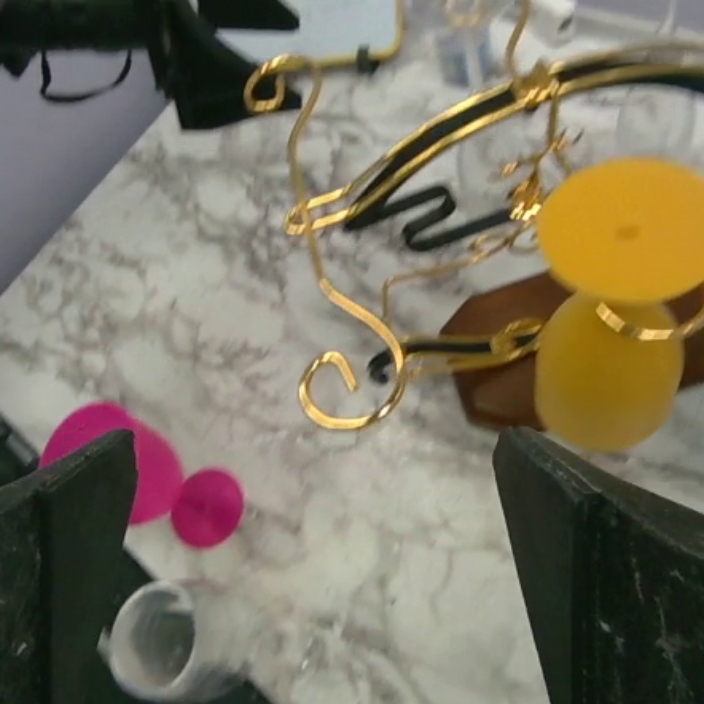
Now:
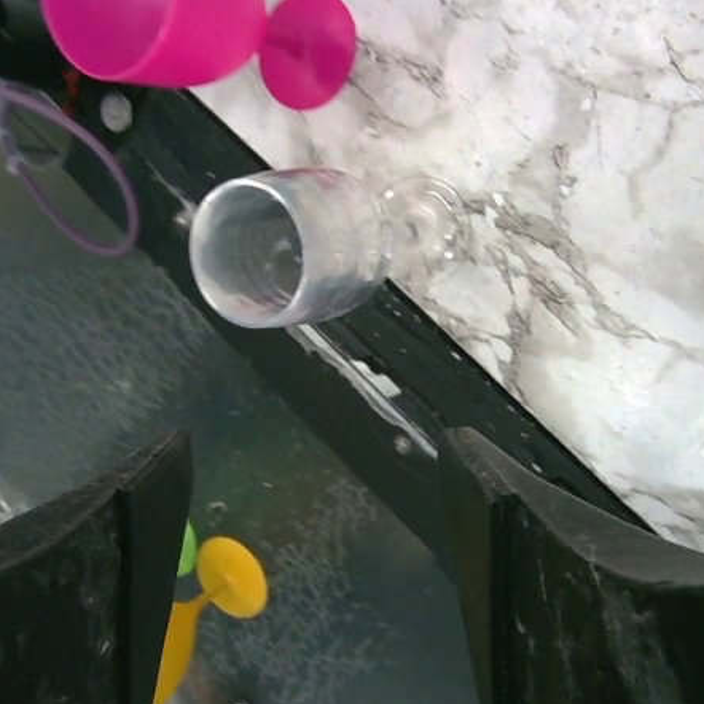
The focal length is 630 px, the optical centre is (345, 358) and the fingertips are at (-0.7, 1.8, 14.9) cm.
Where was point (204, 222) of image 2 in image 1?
[126, 613]
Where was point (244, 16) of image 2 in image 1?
[170, 484]
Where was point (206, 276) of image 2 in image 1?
[119, 651]
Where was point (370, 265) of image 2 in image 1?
[238, 659]
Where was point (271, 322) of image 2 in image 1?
[158, 693]
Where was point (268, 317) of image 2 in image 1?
[156, 688]
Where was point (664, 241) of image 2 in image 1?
[460, 645]
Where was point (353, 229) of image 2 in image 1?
[231, 629]
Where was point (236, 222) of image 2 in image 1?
[148, 616]
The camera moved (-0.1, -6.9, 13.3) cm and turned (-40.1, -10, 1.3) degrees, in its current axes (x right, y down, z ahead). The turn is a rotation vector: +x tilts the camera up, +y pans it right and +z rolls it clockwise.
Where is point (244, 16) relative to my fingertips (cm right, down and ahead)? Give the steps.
In image 1: (170, 484)
Lens distortion: small
With the camera's turn undone = (170, 484) rotated by (40.1, 10, -1.3) degrees = (273, 18)
Disparity in x = 273 - 244 = 29 px
Pixels from centre = 273 - 345 = -72 px
Depth = (focal length * move right - pixels from centre * move ahead) / disparity = (630 * (-0.1) - (-72) * 13.3) / 29 = (-63 - (-957.6)) / 29 = 894.6 / 29 = 30.8 cm
Right of the camera = (x - centre x) * depth / focal length = (244 - 345) * 30.8 / 630 = -4.9 cm
Down from the camera = (y - centre y) * depth / focal length = (16 - 358) * 30.8 / 630 = -16.7 cm
Offset = (right, down, depth) - fingertips = (-4.9, -16.7, 30.8) - (-0.7, 1.8, 14.9) = (-4.2, -18.5, 15.9) cm
Between the fingers? no
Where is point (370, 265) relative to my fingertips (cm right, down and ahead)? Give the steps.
In image 1: (238, 659)
Lens distortion: small
With the camera's turn undone = (238, 659) rotated by (40.1, 10, -1.3) degrees = (358, 193)
Disparity in y = 193 - 265 = -72 px
Pixels from centre = 193 - 358 = -165 px
Depth = (focal length * move down - pixels from centre * move ahead) / disparity = (630 * (-6.9) - (-165) * 13.3) / (-72) = (-4347 - (-2194.5)) / (-72) = -2152.5 / (-72) = 29.9 cm
Right of the camera = (x - centre x) * depth / focal length = (370 - 345) * 29.9 / 630 = 1.2 cm
Down from the camera = (y - centre y) * depth / focal length = (265 - 358) * 29.9 / 630 = -4.4 cm
Offset = (right, down, depth) - fingertips = (1.2, -4.4, 29.9) - (-0.7, 1.8, 14.9) = (1.9, -6.2, 15.0) cm
Between the fingers? no
